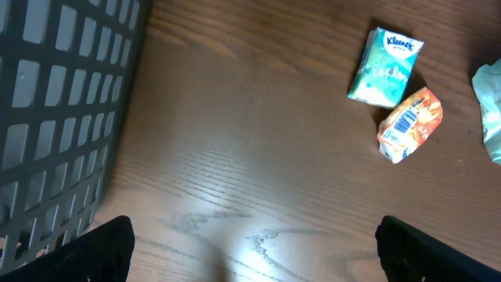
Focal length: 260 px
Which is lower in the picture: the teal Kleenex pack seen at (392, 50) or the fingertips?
the fingertips
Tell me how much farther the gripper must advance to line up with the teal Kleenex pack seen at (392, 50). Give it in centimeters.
20.1 cm
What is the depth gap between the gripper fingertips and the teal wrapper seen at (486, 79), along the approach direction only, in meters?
0.205 m
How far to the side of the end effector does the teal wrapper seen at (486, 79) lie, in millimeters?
right 254 mm
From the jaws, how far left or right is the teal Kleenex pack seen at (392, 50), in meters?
right 0.143 m
